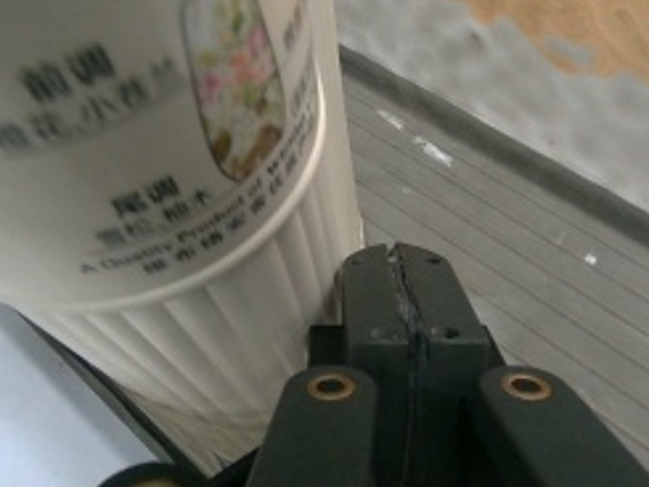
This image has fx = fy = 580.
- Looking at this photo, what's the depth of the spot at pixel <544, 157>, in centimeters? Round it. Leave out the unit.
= 20
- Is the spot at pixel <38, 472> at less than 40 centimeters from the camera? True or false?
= True
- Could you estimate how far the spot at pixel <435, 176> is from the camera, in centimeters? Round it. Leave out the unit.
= 21
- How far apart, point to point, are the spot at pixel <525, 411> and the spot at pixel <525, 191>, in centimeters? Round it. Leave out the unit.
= 15
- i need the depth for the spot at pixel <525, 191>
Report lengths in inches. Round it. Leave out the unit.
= 8
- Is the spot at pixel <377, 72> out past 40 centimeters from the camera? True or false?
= False
